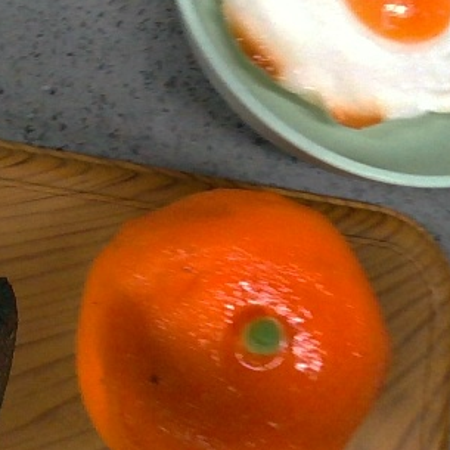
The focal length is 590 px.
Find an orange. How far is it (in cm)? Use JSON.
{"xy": [232, 343], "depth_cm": 11.3}
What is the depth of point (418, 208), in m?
0.202
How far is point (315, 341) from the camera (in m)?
0.115
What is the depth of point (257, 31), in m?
0.174
